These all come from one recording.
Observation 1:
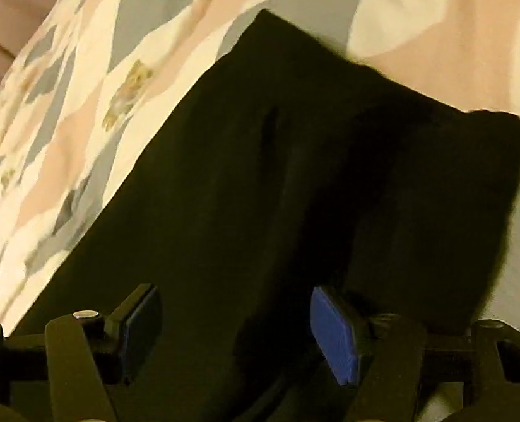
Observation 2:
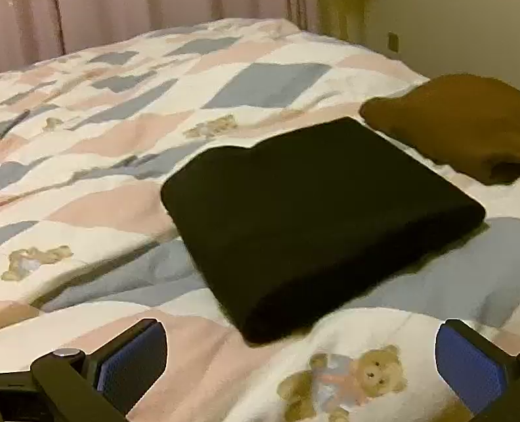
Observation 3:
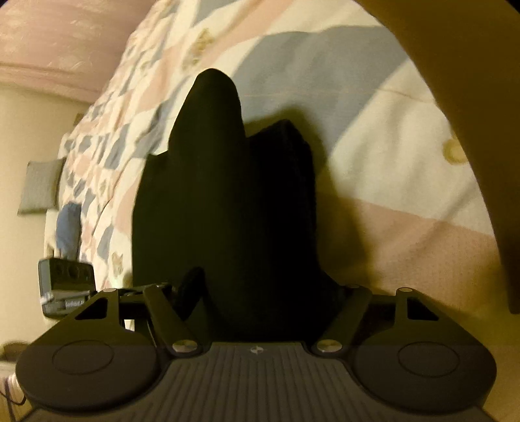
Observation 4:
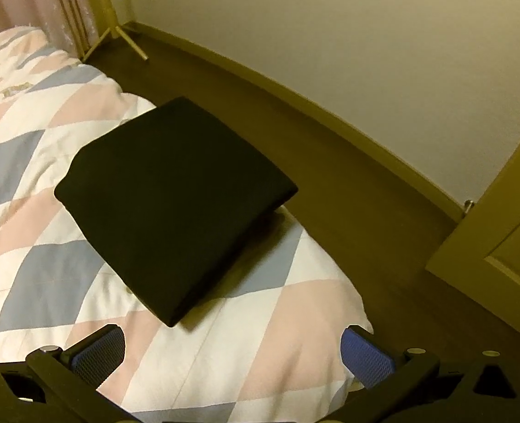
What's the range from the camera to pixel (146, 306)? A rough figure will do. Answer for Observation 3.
8 centimetres.
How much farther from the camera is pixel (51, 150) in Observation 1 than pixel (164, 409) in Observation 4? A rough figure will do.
26 centimetres.
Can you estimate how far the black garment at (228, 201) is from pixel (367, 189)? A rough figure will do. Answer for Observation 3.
7 centimetres.
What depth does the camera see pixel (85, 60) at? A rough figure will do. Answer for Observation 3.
126 centimetres.
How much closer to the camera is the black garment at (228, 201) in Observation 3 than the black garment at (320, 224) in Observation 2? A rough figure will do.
27 centimetres.
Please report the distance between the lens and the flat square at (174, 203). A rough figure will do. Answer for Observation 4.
39 centimetres.
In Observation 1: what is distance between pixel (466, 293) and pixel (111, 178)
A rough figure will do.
34 centimetres.
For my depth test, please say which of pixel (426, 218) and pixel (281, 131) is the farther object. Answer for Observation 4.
Pixel (281, 131).
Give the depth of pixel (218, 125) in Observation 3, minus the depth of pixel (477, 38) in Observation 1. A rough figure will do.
-9 centimetres.
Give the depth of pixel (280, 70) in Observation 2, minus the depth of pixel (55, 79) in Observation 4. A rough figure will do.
21 centimetres.
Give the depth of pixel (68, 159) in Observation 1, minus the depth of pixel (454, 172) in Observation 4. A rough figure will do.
-61 centimetres.
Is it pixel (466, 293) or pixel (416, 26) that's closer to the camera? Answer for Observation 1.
Pixel (466, 293).
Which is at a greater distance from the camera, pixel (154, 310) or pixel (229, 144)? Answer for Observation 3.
Pixel (229, 144).
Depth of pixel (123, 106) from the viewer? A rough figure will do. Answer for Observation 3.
57 centimetres.
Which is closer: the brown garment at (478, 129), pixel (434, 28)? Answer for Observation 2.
The brown garment at (478, 129).
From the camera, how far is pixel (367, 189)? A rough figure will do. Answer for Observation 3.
12 centimetres.
